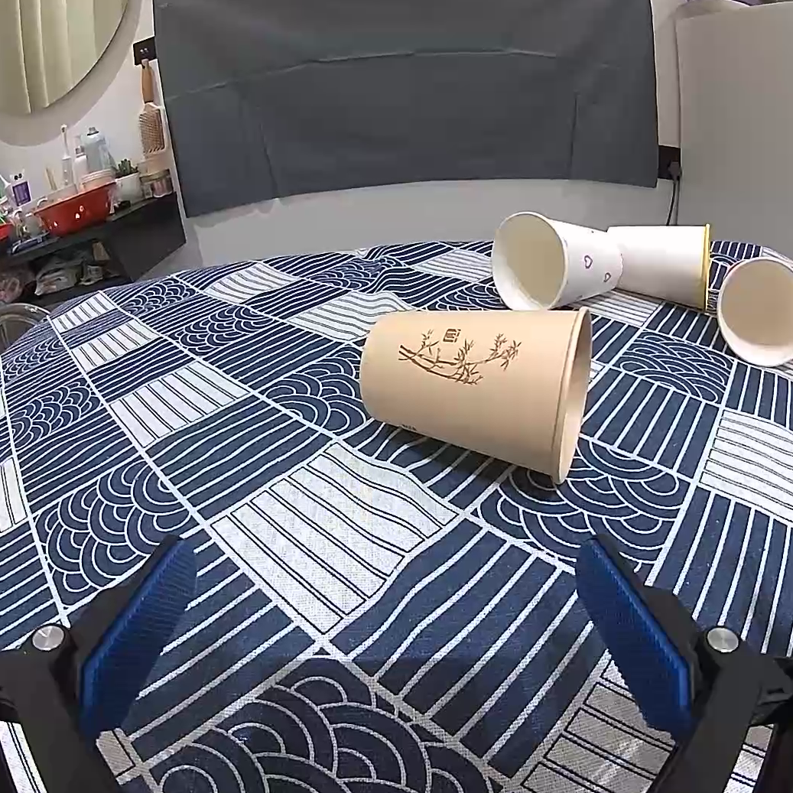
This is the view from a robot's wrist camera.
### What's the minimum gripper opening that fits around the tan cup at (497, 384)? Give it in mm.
around 53 millimeters

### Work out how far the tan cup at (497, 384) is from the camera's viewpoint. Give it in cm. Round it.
around 16 centimeters

